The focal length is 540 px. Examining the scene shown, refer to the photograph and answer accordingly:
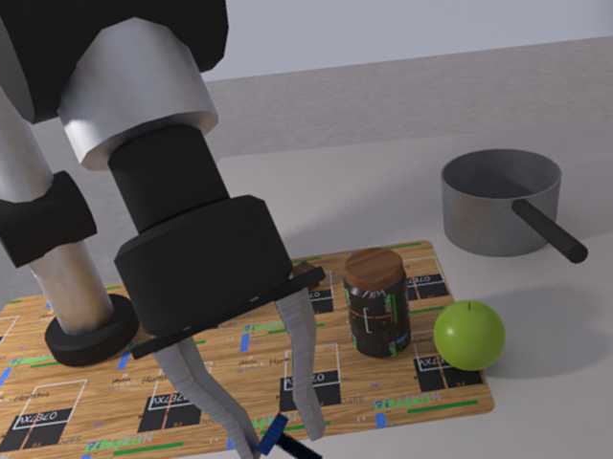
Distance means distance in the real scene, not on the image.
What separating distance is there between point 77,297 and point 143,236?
50.4 cm

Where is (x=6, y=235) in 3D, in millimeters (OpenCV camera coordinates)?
(-318, 7, 597)

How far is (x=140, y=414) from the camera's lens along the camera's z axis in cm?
61.4

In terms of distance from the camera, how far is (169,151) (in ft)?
0.774

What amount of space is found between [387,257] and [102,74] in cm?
41.8

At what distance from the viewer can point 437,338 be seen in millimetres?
573

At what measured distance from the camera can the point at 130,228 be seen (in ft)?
9.125

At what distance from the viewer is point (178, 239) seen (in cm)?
21.9

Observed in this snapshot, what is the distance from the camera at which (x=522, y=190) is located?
846mm

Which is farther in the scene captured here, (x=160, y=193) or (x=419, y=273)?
(x=419, y=273)

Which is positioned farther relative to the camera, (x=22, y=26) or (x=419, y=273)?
(x=419, y=273)

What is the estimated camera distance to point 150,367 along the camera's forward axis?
677 millimetres

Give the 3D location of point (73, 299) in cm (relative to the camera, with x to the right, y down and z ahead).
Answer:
(-28.2, 8.5, 67.4)

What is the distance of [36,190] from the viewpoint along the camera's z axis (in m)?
0.616

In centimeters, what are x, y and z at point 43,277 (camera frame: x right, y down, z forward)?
(-30.8, 5.7, 65.6)

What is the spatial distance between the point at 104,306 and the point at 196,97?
536 mm

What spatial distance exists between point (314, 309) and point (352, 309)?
131 mm

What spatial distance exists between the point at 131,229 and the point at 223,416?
2649 mm

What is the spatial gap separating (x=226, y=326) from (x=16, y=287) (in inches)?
82.67

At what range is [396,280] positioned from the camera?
57.1 cm
